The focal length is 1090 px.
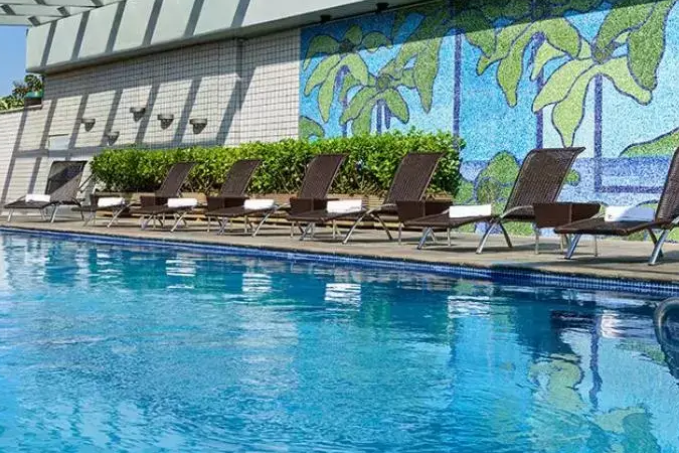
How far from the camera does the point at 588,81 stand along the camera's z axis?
11169mm

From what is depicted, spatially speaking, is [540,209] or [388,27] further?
[388,27]

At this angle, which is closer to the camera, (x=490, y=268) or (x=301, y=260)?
(x=490, y=268)

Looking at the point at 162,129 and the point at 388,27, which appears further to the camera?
the point at 162,129

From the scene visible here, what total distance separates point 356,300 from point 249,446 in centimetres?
366

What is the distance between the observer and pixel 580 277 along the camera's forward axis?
7430 mm

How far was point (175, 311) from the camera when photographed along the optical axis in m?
6.35

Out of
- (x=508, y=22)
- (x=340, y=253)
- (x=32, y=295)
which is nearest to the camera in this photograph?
(x=32, y=295)

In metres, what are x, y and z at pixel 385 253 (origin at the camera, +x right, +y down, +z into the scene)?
(0.38, 0.22, 9.16)

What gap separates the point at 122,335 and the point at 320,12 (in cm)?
934

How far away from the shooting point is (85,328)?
18.5 ft

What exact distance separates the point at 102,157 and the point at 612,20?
9616 mm

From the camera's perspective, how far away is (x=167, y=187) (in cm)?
1404

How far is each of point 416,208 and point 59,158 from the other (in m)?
12.1

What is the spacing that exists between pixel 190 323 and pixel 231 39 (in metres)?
10.8

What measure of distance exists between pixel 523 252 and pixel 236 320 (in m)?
4.03

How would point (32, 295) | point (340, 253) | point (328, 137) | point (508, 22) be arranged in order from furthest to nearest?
point (328, 137)
point (508, 22)
point (340, 253)
point (32, 295)

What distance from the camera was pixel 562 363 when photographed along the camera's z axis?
4661mm

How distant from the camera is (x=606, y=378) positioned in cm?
433

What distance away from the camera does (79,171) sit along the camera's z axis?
1668cm

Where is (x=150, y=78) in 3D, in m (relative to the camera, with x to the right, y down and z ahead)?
(-3.16, -2.48, 17.93)

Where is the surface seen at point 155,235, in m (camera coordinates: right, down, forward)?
(-2.15, 0.10, 12.64)

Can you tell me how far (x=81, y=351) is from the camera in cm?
490
